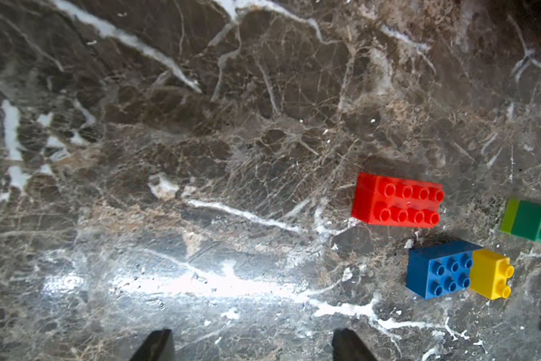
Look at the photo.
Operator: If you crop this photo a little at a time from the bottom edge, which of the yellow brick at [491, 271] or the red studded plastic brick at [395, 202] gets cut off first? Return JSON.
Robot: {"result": "the yellow brick"}
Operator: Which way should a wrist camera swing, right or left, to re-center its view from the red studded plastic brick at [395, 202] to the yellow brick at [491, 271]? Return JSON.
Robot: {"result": "right"}
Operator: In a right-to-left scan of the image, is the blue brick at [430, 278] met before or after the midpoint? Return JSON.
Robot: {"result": "before"}
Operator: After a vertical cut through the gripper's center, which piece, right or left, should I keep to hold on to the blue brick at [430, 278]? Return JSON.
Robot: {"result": "right"}
